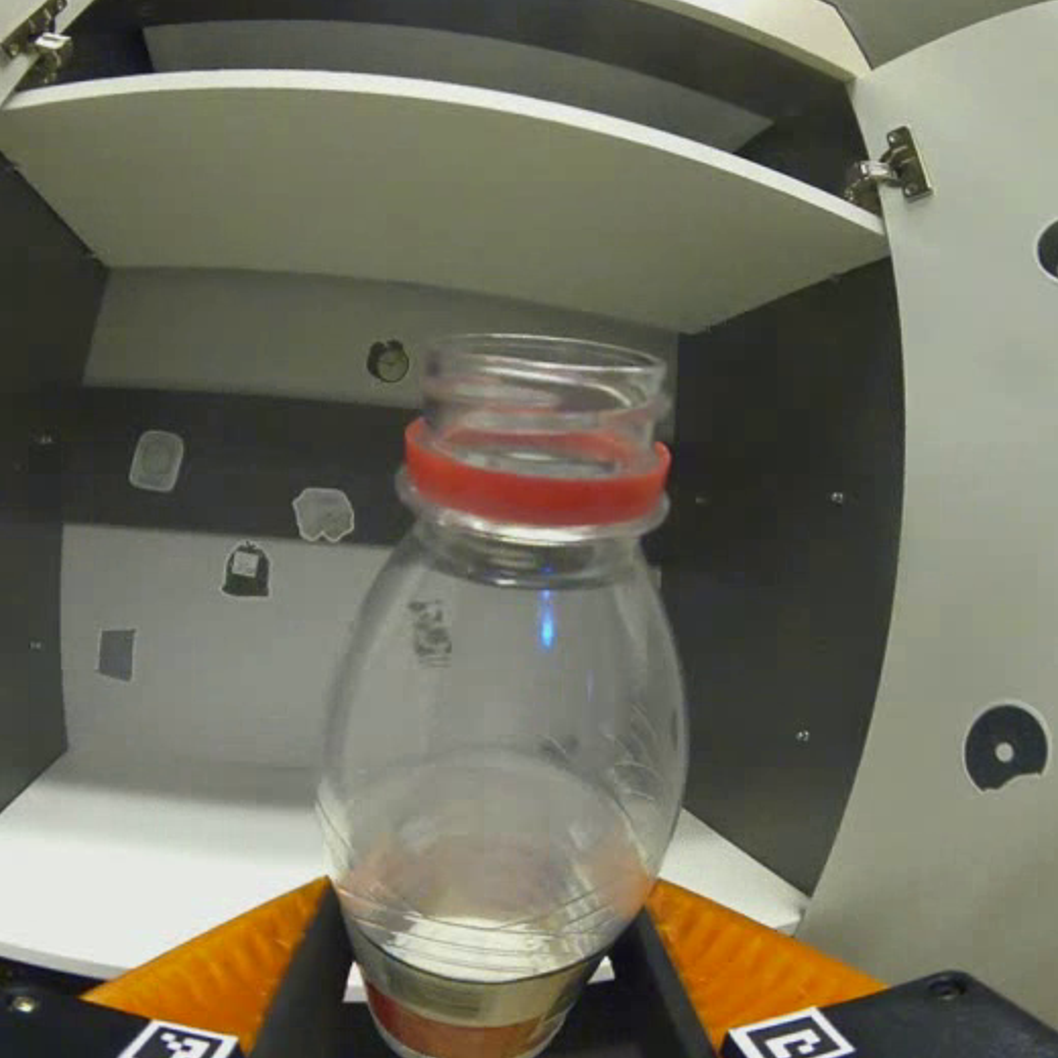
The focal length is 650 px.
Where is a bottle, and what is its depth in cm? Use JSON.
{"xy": [505, 739], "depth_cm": 8.6}
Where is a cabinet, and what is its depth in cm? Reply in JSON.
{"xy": [422, 190], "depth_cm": 31.9}
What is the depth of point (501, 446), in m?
0.080
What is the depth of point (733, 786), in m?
0.413
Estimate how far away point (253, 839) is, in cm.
36.6
